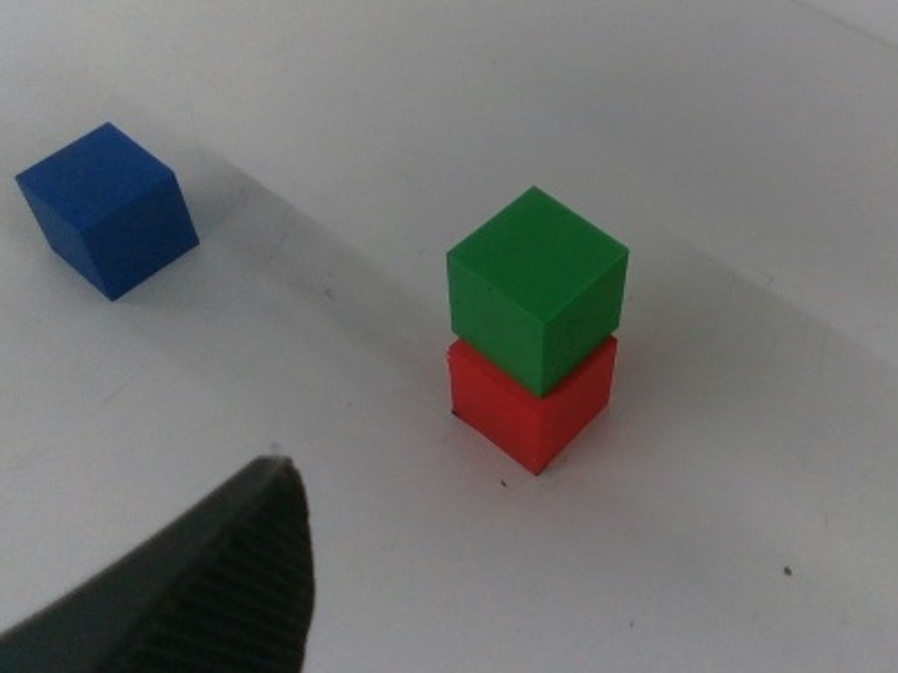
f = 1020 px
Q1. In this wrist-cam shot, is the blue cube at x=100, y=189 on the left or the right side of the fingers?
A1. Left

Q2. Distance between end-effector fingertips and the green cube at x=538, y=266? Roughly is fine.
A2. About 25 cm

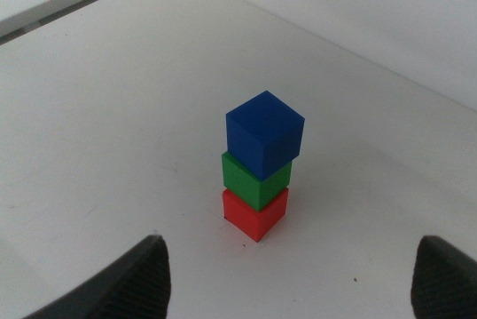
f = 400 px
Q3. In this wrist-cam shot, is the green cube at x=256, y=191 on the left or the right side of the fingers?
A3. Left

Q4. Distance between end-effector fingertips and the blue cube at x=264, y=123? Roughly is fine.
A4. About 23 cm

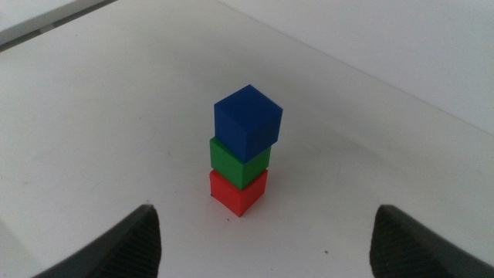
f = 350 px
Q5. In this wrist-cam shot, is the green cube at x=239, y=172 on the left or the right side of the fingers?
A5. Left

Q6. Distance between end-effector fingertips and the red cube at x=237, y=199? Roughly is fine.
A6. About 29 cm

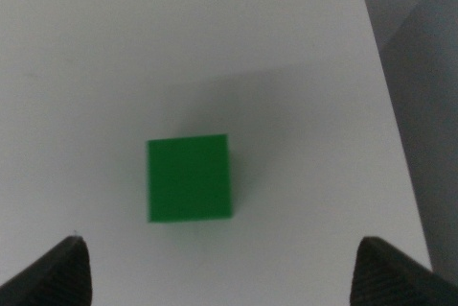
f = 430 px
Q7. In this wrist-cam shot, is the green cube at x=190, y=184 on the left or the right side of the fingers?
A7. Left

